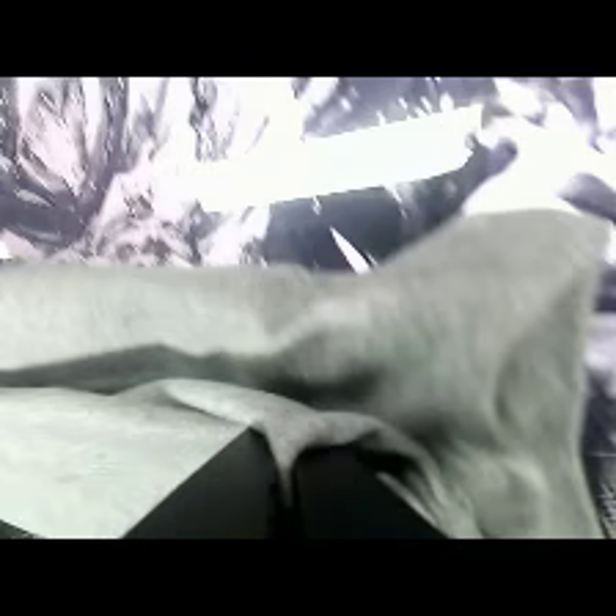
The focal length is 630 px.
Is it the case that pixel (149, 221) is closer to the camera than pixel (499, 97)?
No
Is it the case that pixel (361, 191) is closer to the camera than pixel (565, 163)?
No
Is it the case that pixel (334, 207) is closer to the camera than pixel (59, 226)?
Yes
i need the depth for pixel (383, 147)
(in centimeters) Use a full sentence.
As far as I can tell, pixel (383, 147) is 19.1 cm from the camera.
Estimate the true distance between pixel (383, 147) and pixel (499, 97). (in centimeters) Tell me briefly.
The straight-line distance between pixel (383, 147) and pixel (499, 97) is 3.6 cm.
